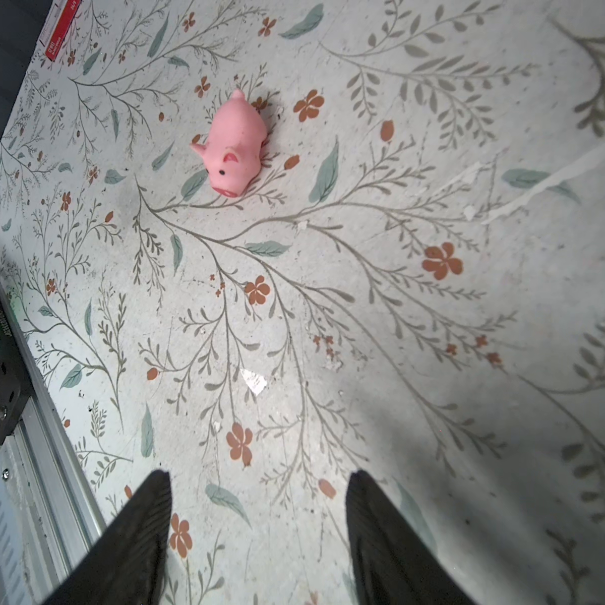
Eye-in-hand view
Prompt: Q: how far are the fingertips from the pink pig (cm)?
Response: 15.4

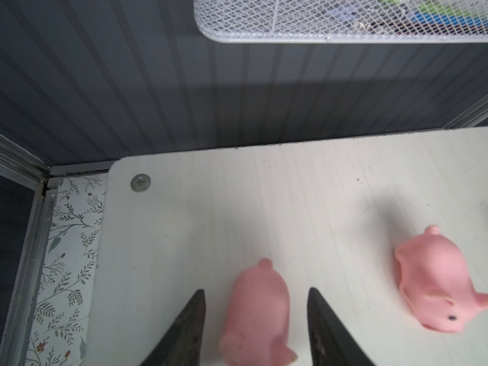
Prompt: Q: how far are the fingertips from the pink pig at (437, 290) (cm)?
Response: 9.0

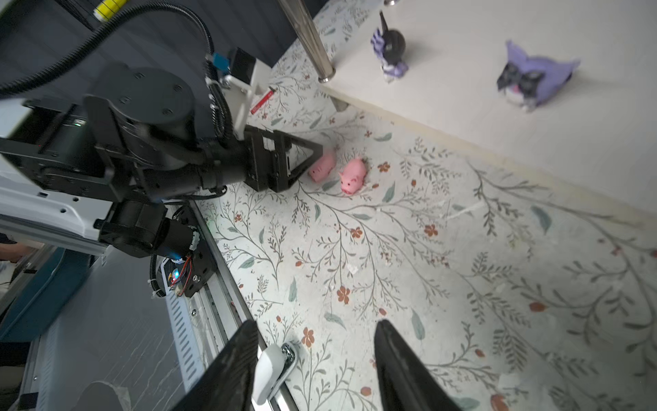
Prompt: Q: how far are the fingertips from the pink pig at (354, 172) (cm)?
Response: 24.3

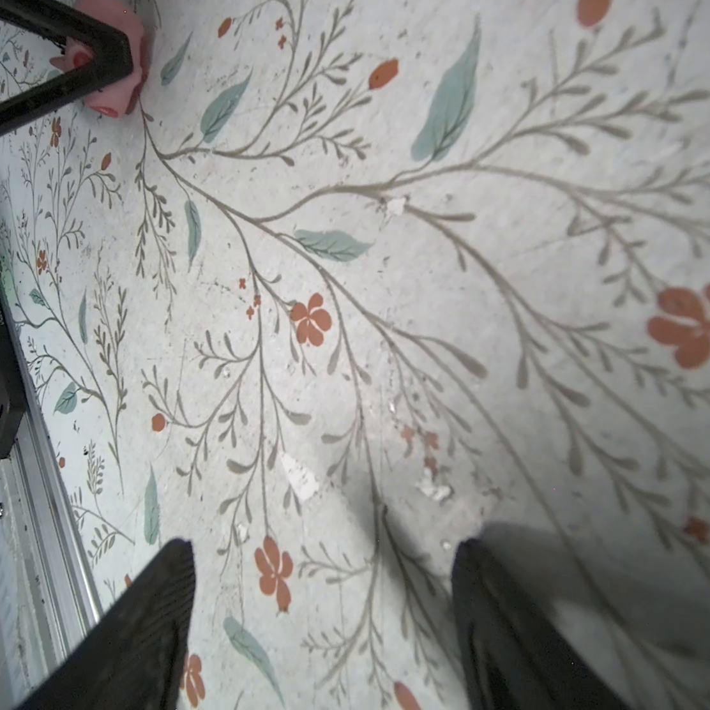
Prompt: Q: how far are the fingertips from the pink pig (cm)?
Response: 20.1

